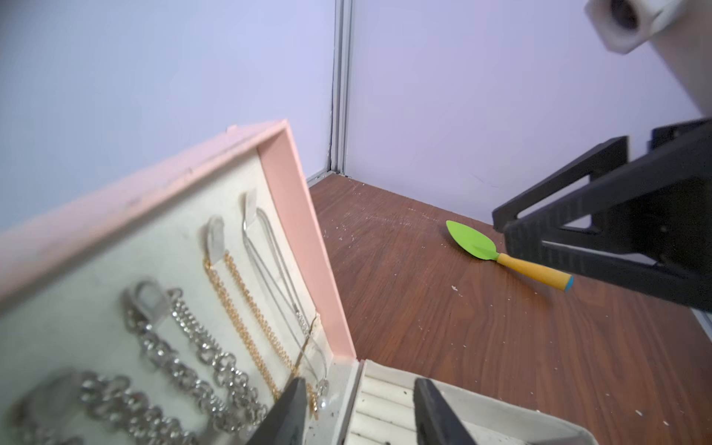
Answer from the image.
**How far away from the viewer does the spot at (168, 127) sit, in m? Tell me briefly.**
0.328m.

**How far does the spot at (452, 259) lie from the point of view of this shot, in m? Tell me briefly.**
I'd say 0.419m.

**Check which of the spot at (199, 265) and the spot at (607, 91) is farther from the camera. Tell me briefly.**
That's the spot at (607, 91).

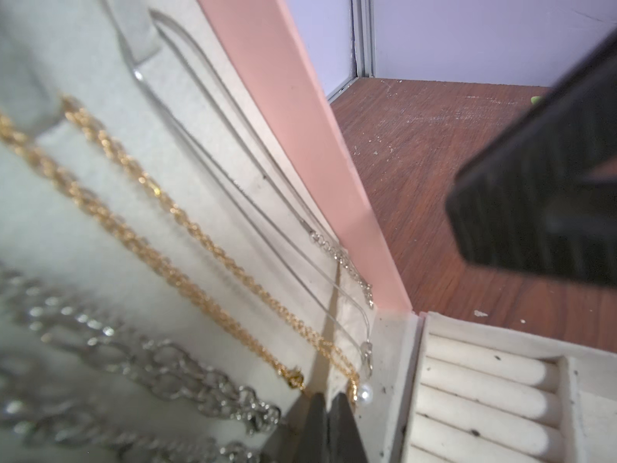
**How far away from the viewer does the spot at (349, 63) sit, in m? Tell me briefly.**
0.545m.

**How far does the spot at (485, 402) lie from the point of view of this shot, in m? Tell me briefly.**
I'd say 0.150m.

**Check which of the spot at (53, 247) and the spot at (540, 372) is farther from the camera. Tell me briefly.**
That's the spot at (540, 372).

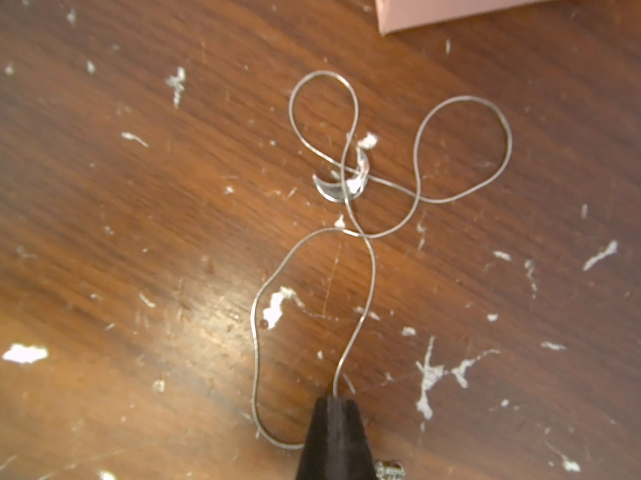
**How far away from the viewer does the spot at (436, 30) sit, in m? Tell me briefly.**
0.088m.

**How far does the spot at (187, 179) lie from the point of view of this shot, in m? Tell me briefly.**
I'd say 0.089m.

